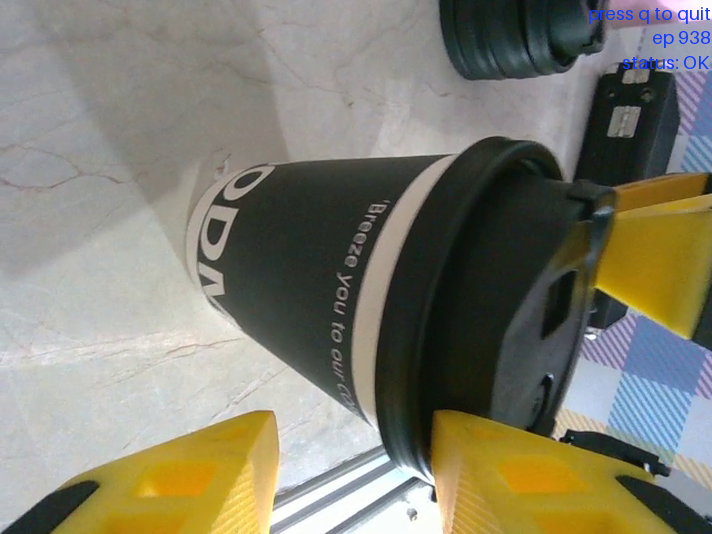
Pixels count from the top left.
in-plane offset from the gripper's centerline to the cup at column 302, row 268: left by 1.2 centimetres / up by 2.5 centimetres
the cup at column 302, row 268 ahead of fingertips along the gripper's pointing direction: 2.8 centimetres
